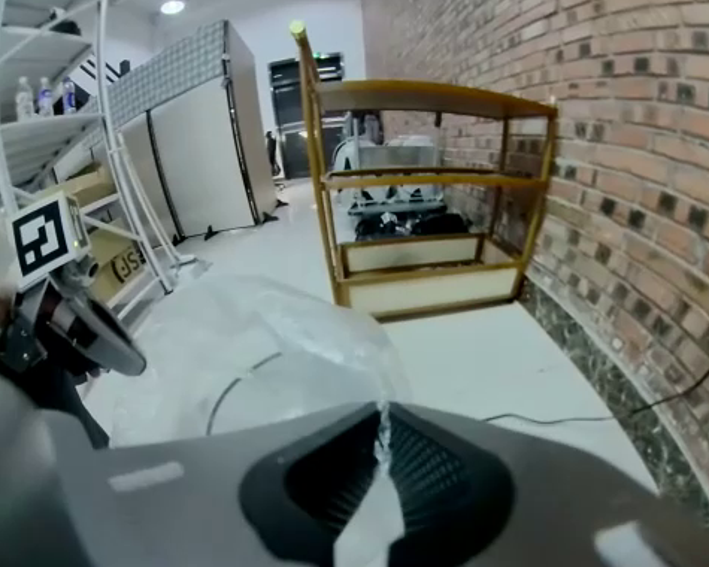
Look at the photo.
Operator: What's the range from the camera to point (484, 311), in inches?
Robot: roughly 28.3 in
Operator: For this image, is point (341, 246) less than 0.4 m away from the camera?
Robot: no
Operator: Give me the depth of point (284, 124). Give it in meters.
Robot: roughly 4.555 m
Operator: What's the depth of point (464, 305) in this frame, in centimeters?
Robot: roughly 70.3 cm
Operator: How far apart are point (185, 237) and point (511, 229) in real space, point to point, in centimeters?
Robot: roughly 265.2 cm
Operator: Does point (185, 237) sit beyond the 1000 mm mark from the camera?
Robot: yes
